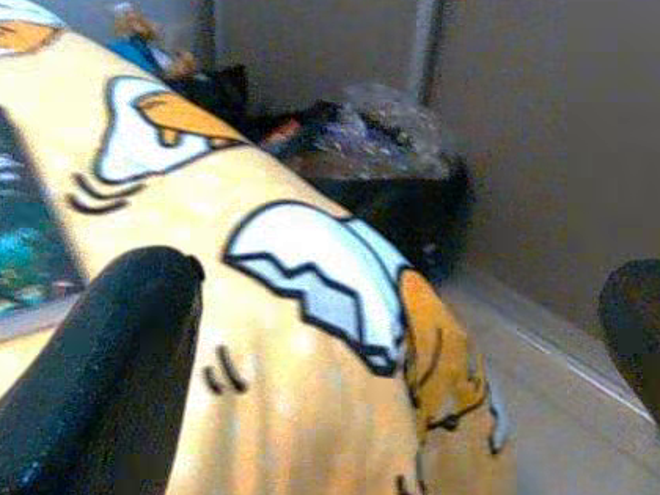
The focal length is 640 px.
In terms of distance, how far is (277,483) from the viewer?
34.0 cm

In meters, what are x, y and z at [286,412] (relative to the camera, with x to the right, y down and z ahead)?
(-0.022, 0.085, 0.335)

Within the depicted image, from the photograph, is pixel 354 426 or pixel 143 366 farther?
pixel 354 426

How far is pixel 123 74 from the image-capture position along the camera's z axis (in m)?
0.53

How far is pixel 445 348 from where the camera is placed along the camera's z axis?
1.496 ft

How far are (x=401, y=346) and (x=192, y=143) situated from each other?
199 millimetres

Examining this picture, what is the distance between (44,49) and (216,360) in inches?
14.88

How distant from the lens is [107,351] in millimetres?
71

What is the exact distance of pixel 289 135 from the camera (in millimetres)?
1174

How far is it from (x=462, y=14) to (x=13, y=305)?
3.108 feet

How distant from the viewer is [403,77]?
1208mm

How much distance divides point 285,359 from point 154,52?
44.69 inches

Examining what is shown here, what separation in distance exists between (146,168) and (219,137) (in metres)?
0.07

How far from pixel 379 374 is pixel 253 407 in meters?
0.08

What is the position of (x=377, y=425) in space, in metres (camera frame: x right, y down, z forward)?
(0.028, 0.102, 0.371)

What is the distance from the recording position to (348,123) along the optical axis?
1.15 meters

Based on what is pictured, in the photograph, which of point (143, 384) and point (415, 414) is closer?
point (143, 384)

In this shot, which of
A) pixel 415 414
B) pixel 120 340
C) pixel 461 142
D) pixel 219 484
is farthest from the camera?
pixel 461 142

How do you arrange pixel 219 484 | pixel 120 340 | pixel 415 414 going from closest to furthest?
pixel 120 340, pixel 219 484, pixel 415 414

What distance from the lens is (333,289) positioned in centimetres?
37.0

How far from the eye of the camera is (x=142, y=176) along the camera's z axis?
407mm

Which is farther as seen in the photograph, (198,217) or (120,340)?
(198,217)

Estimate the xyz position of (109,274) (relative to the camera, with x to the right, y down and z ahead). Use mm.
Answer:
(-30, 4, 89)
